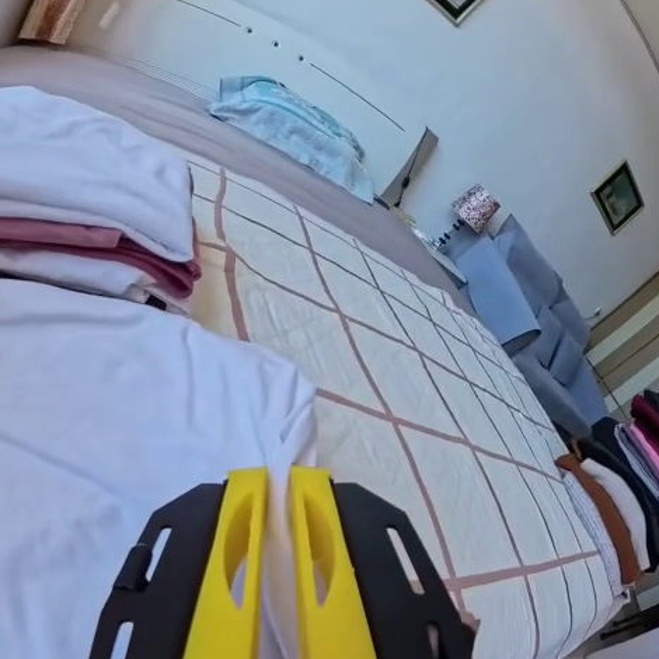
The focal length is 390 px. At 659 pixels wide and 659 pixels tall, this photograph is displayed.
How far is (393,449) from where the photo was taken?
0.415 m

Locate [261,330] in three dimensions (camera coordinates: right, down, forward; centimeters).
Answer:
(-7.2, -0.1, 42.9)

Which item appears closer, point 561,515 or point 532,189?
point 561,515

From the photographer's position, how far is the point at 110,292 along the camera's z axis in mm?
273

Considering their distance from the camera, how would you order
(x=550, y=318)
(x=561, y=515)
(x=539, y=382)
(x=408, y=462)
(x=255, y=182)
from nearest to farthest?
1. (x=408, y=462)
2. (x=561, y=515)
3. (x=255, y=182)
4. (x=539, y=382)
5. (x=550, y=318)

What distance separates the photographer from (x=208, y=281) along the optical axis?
44.1 cm

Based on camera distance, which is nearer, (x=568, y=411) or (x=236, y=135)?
(x=236, y=135)

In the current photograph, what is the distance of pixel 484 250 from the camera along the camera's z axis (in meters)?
2.623

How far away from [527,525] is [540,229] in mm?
3011

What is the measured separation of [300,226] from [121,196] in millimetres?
604

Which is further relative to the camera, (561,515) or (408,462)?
(561,515)

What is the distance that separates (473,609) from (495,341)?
49.73 inches

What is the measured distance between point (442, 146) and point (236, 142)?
1.610 m

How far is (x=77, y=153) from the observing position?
0.275 meters

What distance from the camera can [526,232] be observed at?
295.8 cm

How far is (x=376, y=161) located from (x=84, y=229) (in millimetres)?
2265

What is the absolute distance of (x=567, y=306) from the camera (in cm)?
330.2

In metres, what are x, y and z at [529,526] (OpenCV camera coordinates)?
(0.332, 0.281, 0.535)

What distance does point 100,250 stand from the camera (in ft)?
0.867

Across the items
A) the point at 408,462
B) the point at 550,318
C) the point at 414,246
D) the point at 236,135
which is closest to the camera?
the point at 408,462

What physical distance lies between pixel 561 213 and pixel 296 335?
3.247 metres

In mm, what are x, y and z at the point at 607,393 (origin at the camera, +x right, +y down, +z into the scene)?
(2942, 407, 3654)

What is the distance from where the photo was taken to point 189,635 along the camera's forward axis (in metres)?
0.054
